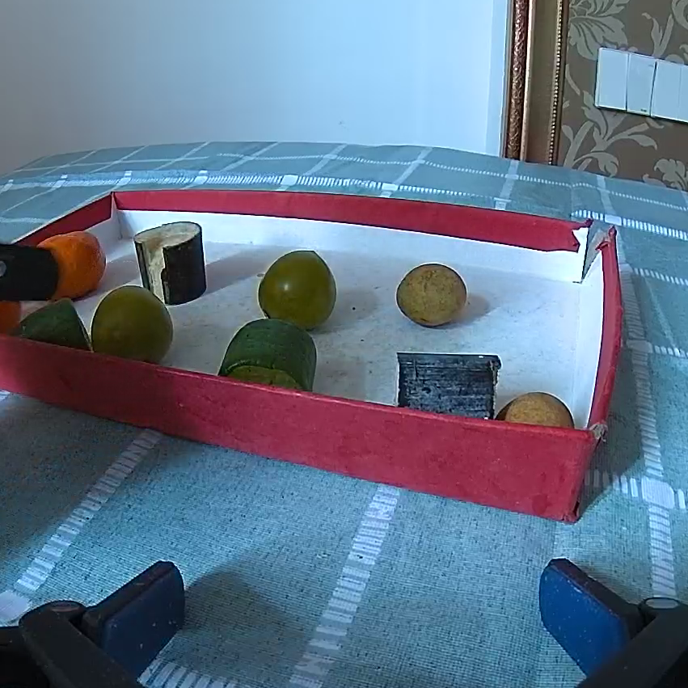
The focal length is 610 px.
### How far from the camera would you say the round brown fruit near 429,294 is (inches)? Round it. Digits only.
10

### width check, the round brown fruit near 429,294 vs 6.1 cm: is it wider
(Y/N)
N

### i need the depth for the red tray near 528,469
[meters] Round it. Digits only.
0.17

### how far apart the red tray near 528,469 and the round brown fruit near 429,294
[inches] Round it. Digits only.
5

